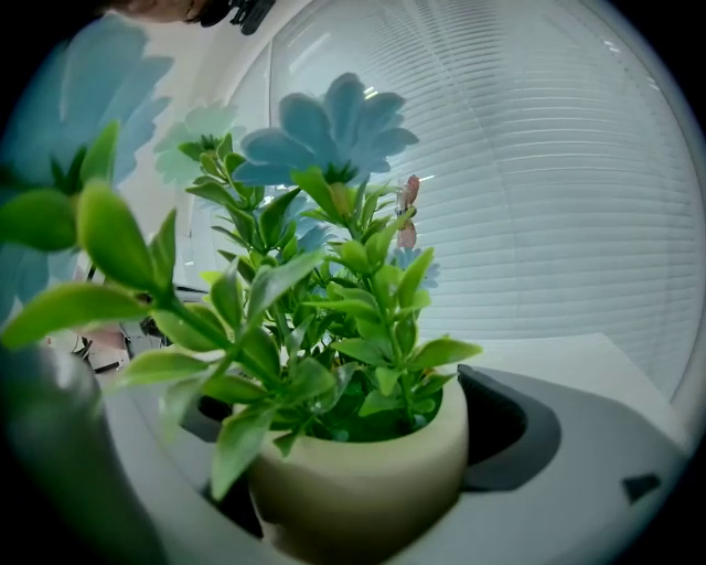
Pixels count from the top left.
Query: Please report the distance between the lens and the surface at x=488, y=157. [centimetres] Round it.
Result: 16 centimetres.
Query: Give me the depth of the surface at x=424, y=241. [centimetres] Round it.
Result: 25 centimetres.
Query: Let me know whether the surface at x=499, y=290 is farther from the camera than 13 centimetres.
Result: Yes.
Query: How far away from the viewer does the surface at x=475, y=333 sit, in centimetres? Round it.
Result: 23 centimetres.
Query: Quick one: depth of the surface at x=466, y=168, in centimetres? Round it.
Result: 19 centimetres.
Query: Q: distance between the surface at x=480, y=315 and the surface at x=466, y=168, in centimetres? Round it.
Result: 22 centimetres.
